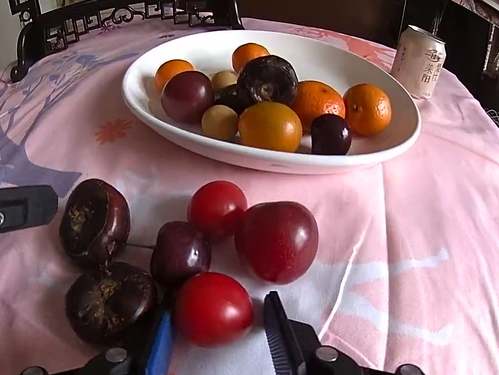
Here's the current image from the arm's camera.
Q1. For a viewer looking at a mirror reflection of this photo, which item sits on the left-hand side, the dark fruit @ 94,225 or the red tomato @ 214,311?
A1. the red tomato

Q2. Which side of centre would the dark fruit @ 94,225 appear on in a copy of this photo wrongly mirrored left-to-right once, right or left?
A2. right

